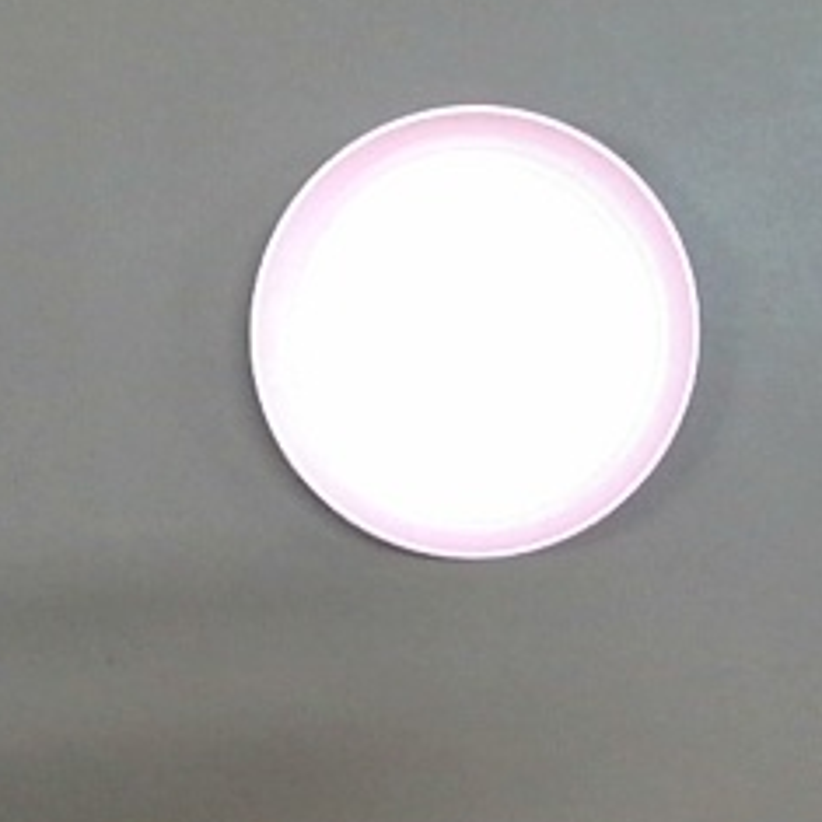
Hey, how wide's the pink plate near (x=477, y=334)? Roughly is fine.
19 centimetres
